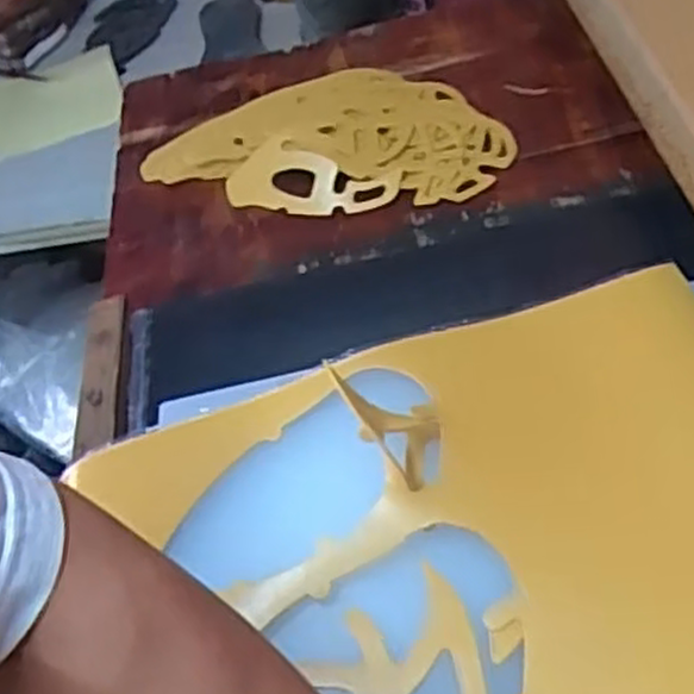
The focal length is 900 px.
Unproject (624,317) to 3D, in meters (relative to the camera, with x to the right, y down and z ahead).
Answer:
(0.199, -0.022, 0.642)

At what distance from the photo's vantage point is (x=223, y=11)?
1374 millimetres

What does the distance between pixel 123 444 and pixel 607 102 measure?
52.9 centimetres

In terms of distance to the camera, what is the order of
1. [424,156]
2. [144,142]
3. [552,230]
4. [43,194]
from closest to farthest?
[552,230] → [424,156] → [144,142] → [43,194]

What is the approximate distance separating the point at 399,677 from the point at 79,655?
24.0 cm

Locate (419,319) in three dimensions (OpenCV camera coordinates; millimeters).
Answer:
(56, -22, 687)

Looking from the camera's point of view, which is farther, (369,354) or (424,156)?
(424,156)

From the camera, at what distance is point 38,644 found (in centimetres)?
33.9

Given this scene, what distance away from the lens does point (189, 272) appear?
0.838 m

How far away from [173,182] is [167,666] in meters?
0.641

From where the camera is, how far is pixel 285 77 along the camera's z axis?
0.982 meters

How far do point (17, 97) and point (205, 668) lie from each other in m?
1.181

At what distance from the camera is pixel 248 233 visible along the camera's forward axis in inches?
33.28

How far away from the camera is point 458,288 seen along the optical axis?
2.336ft

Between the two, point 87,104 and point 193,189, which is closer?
point 193,189

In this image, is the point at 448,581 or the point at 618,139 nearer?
the point at 448,581

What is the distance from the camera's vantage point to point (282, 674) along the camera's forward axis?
0.374 m

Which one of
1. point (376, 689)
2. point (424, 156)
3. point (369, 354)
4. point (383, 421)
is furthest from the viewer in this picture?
point (424, 156)

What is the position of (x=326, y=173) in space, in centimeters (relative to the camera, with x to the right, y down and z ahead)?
(-1.9, -16.1, 82.2)

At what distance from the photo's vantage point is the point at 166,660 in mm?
339

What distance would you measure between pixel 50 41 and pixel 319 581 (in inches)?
44.14

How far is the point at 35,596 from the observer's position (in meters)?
0.335

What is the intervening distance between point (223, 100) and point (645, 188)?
0.476 meters
